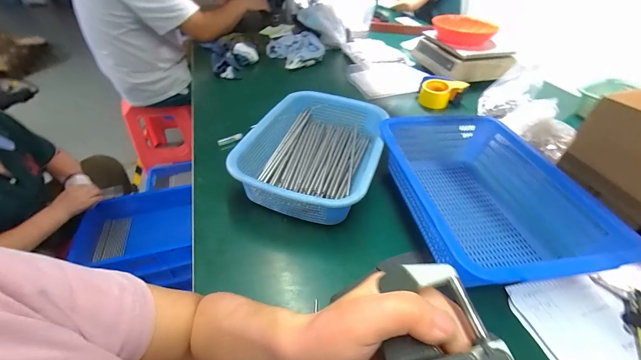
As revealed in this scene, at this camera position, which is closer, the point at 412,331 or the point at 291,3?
the point at 412,331

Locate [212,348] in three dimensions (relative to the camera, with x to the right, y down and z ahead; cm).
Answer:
(-10.3, 16.1, 25.6)

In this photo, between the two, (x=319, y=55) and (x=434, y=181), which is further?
(x=319, y=55)

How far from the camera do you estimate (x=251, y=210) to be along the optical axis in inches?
19.40

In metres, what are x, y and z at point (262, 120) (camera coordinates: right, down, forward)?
(-0.115, -0.120, 0.537)

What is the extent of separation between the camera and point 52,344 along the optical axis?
0.553ft

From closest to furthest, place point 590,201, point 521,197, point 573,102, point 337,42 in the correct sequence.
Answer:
1. point 590,201
2. point 521,197
3. point 573,102
4. point 337,42

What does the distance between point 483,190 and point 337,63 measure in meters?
0.75

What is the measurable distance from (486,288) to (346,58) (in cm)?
95.6

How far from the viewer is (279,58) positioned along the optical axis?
0.99 metres

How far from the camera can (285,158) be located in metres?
0.56

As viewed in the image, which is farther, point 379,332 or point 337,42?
point 337,42

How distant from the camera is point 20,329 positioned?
0.16 m

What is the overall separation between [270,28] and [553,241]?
43.21 inches

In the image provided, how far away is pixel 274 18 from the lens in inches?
44.11

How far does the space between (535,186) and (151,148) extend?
1.45 metres

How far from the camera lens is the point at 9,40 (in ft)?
4.80

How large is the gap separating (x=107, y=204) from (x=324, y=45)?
0.98 meters

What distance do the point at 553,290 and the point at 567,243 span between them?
77mm

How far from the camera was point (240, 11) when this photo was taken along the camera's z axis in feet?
3.27

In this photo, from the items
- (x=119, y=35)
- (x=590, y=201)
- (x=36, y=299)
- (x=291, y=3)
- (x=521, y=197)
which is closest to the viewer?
(x=36, y=299)

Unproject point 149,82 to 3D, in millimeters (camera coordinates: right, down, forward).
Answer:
(-627, -357, 990)

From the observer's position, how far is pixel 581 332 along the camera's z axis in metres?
0.36
